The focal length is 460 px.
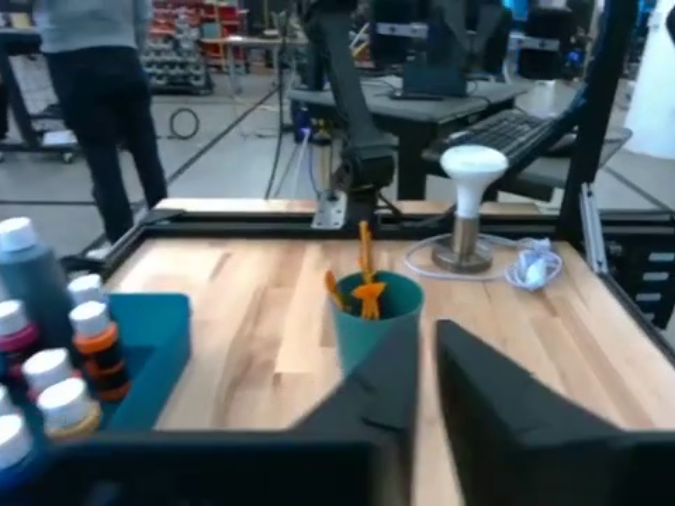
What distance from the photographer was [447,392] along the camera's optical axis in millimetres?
93

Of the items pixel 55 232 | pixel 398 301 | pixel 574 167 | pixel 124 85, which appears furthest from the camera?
pixel 55 232

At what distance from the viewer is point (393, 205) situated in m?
0.803

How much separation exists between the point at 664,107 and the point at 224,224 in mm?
3966

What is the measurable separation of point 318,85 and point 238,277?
710 mm

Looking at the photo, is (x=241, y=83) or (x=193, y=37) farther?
(x=241, y=83)

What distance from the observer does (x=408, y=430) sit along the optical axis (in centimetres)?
6.1

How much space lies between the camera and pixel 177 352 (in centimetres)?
48.5

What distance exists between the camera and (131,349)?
53.6 centimetres

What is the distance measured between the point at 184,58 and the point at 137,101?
10.961ft

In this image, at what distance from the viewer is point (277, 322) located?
58.0cm

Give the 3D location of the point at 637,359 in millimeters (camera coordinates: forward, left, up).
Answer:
(486, -345, -122)

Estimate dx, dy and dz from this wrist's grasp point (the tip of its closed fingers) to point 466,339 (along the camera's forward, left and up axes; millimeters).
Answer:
(-18, -5, 3)

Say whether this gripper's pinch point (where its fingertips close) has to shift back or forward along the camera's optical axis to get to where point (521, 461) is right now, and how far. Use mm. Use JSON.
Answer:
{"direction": "back", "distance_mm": 51}

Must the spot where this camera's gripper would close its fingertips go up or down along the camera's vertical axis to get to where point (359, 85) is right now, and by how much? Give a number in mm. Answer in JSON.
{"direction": "up", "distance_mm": 283}

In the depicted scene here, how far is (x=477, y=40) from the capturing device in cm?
37.5

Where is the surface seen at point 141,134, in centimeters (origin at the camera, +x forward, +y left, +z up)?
(209.9, 85.7, 52.3)

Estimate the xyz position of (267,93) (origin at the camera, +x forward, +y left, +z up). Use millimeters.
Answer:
(5192, 764, 1780)

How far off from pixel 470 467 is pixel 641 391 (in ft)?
1.583

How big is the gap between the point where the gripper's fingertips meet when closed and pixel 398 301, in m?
0.336

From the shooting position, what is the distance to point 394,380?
0.240 ft

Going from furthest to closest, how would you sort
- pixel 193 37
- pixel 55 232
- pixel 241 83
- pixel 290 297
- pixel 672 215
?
pixel 241 83
pixel 193 37
pixel 55 232
pixel 672 215
pixel 290 297

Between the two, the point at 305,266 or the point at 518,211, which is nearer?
the point at 305,266

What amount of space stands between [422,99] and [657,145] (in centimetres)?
348.4

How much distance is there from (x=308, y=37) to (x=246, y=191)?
2.416m

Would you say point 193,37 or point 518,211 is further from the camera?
point 193,37

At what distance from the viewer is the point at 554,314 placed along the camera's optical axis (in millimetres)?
568
